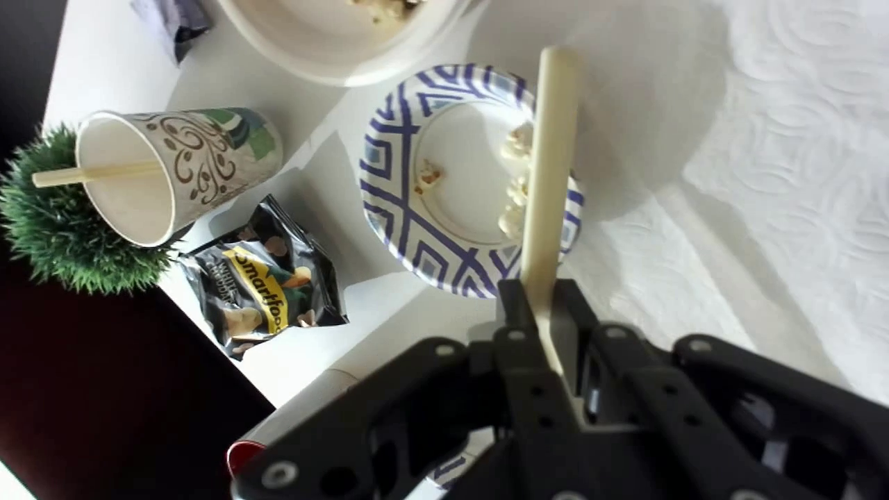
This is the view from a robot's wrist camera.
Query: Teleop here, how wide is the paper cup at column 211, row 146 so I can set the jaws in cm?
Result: 8.0 cm
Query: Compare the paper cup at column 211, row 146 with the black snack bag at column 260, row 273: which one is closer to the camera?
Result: the paper cup
